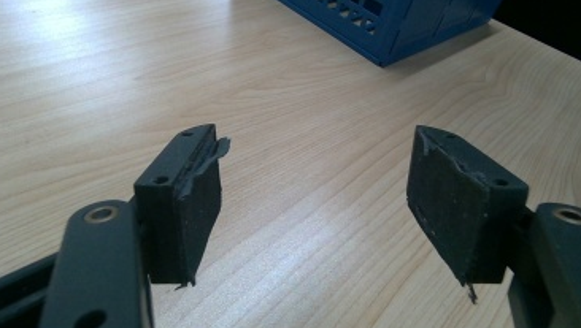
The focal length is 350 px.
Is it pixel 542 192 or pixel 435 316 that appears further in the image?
pixel 542 192

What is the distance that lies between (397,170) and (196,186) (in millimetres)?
188

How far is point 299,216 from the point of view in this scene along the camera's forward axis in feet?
0.671

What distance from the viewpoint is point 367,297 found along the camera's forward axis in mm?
179

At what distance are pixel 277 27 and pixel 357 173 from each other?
0.200m

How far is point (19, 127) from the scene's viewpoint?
0.214 m

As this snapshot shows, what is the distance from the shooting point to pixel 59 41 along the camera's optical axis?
279mm

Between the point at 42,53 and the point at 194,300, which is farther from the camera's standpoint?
the point at 42,53

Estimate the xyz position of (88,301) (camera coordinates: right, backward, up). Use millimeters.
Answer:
(-31, -53, -21)

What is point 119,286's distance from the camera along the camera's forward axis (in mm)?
56

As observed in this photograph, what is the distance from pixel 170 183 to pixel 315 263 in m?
0.129

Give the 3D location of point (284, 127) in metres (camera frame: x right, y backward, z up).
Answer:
(-0.004, -0.254, 0.027)

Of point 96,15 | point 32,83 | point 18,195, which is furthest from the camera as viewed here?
point 96,15

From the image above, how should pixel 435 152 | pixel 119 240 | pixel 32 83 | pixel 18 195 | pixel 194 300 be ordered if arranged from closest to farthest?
1. pixel 119 240
2. pixel 435 152
3. pixel 194 300
4. pixel 18 195
5. pixel 32 83

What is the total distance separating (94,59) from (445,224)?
0.931ft

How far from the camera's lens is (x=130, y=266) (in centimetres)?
6.0

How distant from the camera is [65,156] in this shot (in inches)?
8.10

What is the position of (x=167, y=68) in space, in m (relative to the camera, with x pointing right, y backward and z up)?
(-0.100, -0.278, 0.077)

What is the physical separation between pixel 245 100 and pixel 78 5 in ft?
0.654

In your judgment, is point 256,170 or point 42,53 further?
point 42,53

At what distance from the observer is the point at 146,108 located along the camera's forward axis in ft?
0.800

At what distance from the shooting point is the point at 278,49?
0.325m

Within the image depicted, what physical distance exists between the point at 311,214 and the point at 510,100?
0.256m
